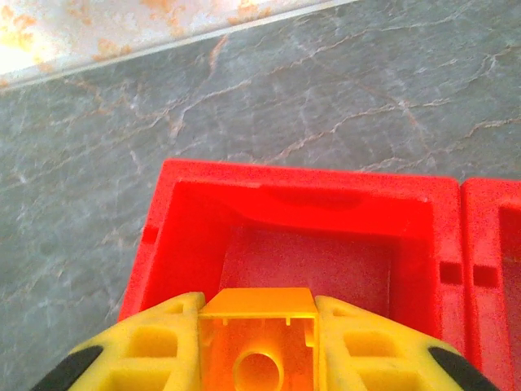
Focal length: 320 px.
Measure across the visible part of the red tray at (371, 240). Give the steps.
Physical size ≈ 11.8 cm
Edges: (142, 234), (461, 265)
Size in the image = sqrt((461 - 142)^2 + (265 - 234)^2) = 321 px
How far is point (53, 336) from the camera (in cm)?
20.6
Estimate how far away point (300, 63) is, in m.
0.246
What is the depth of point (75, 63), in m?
0.304
